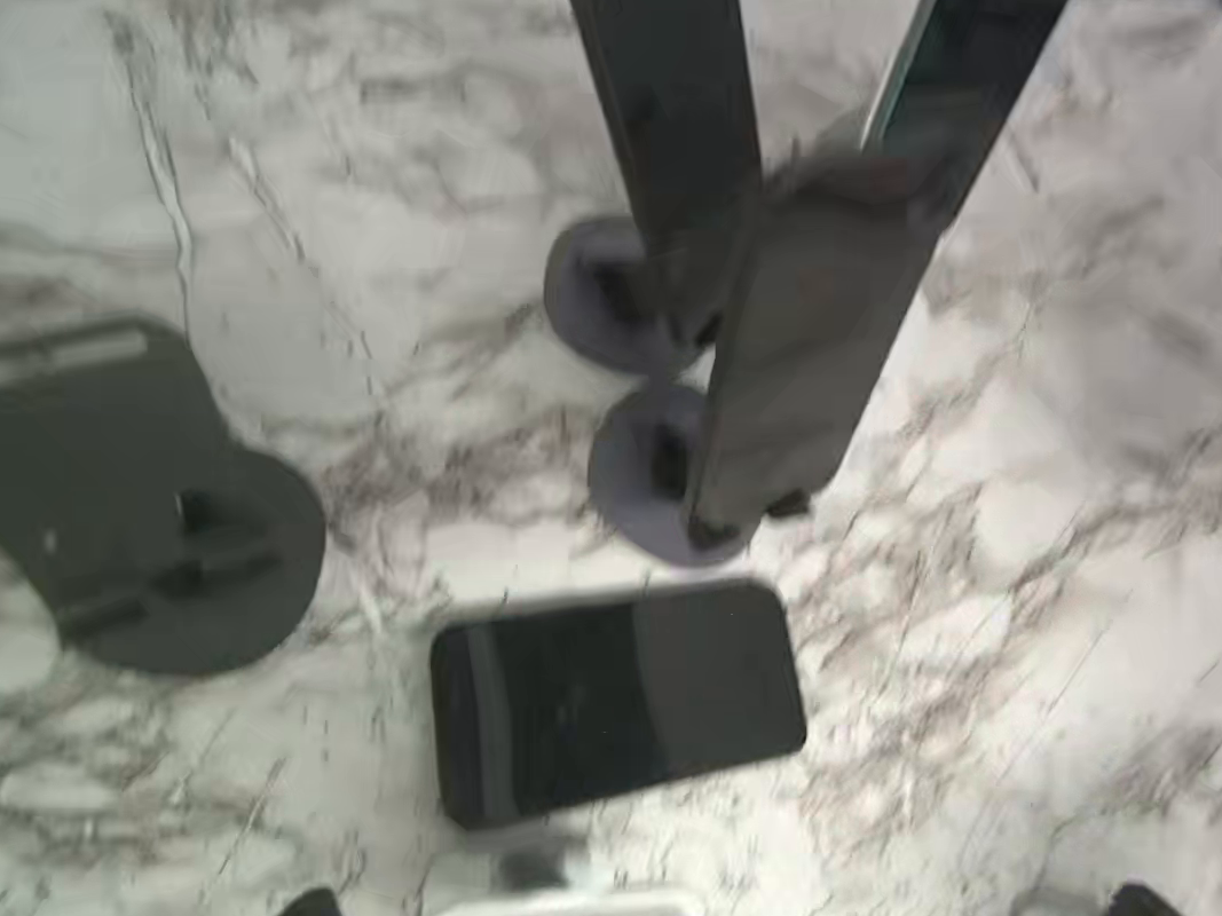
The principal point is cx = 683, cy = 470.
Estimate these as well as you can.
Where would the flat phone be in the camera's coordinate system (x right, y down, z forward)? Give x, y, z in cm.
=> [-4.2, 7.6, 30.2]
